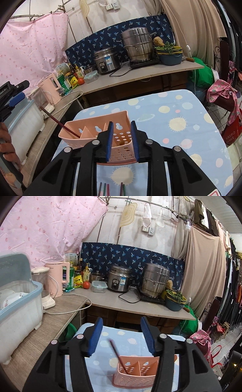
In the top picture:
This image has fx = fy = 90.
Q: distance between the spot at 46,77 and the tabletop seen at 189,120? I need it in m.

Taking depth into account, the spot at 46,77 and the tabletop seen at 189,120 are 0.95m apart.

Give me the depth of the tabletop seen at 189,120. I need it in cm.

In camera coordinates, the tabletop seen at 189,120 has a depth of 26cm.

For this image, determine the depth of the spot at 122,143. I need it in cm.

Along the camera's viewing axis, the spot at 122,143 is 26cm out.

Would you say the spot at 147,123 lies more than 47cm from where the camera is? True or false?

false

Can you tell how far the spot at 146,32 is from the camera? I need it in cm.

The spot at 146,32 sits 62cm from the camera.

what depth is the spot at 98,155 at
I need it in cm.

Measured from the camera, the spot at 98,155 is 7cm away.

